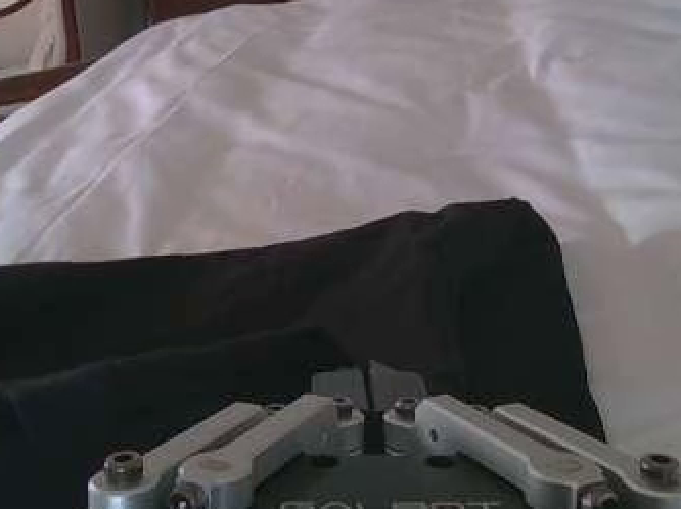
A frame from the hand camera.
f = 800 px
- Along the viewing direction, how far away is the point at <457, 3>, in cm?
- That's 117.5 cm.
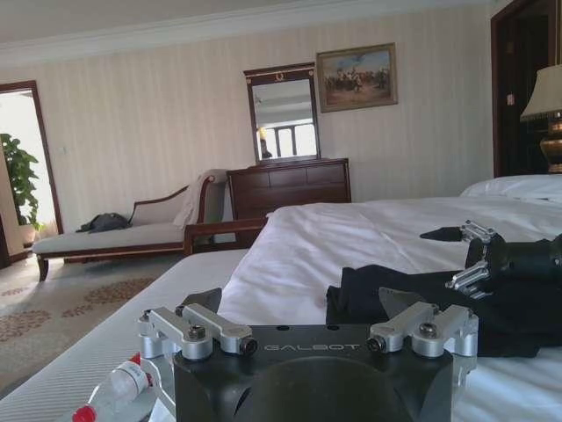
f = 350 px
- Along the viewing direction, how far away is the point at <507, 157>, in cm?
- That's 347.3 cm.
